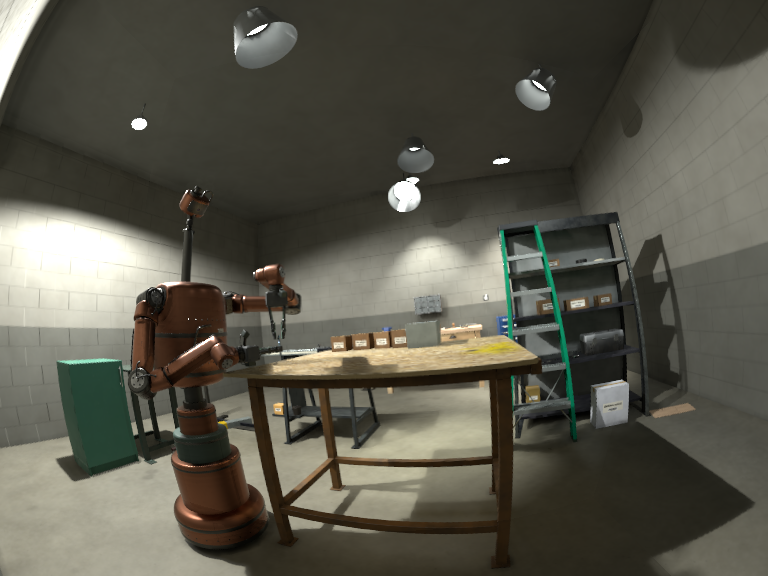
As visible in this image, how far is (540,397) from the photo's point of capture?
2649mm

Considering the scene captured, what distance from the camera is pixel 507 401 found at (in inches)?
36.19

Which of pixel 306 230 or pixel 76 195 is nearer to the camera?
pixel 76 195

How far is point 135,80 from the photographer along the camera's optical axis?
67.28 inches

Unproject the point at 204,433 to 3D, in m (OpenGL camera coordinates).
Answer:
(-0.852, -0.690, -1.186)

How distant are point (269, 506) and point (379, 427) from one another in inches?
63.99

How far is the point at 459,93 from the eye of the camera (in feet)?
9.120

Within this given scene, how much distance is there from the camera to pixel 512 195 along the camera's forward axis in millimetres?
4737

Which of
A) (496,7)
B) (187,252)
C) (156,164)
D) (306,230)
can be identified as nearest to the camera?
(187,252)

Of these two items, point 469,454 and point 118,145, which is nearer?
point 469,454

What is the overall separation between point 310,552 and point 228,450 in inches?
25.27

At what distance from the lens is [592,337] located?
2276 mm

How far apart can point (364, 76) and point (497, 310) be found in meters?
3.796

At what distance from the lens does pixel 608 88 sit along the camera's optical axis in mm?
2366

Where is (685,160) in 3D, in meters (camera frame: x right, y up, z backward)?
(2.589, 1.095, -1.587)

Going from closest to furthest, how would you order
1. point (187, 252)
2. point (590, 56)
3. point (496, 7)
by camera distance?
point (187, 252)
point (496, 7)
point (590, 56)

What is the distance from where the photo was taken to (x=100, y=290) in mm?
2655

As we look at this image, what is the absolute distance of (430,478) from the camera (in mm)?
1756

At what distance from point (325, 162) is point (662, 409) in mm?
4845

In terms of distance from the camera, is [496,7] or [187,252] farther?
[496,7]

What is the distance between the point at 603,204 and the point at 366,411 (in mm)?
4099

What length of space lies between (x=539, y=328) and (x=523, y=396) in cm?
94.1

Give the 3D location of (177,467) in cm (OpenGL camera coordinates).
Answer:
(-97.2, -84.5, -105.8)
